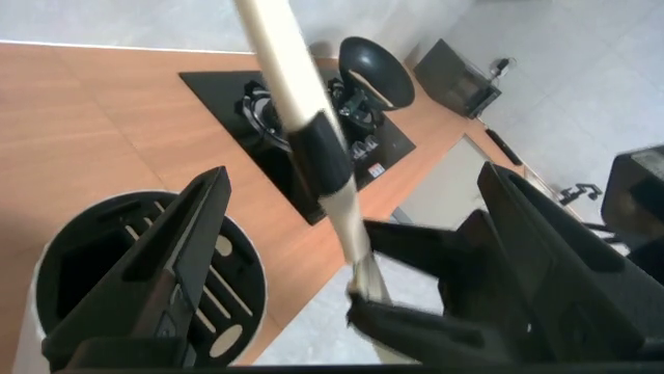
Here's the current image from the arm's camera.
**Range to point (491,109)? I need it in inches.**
About 71.9 in

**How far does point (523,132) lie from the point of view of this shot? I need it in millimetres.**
About 1791 mm

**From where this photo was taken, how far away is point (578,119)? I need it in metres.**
About 1.658 m

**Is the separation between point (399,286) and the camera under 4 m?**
Yes

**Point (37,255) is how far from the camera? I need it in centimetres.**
About 33.7 cm

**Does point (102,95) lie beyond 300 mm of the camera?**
Yes

